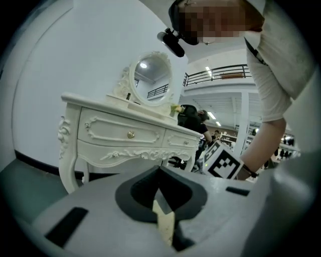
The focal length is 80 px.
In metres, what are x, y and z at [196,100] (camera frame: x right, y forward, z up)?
(1.807, 3.457, 1.397)

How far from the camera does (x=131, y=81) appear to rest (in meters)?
0.604

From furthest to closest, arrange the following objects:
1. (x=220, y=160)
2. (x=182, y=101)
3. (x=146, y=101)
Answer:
(x=182, y=101) → (x=146, y=101) → (x=220, y=160)

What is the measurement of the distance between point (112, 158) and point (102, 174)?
644 millimetres

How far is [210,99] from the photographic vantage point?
2948mm

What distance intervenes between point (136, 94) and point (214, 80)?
10.154 feet

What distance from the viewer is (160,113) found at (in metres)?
0.852

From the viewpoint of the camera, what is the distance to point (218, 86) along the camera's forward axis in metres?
2.107

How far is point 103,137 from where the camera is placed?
23.6 centimetres

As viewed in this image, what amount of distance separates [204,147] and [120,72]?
4.969ft

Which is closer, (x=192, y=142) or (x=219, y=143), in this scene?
(x=219, y=143)

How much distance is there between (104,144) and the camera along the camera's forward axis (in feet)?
0.800

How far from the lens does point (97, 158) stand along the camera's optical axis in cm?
23.2

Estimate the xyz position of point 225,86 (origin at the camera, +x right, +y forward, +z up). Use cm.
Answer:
(223.1, 192.0, 142.0)

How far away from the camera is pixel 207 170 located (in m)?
0.120

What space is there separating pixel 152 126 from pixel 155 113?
0.385 meters

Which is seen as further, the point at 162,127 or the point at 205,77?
the point at 205,77
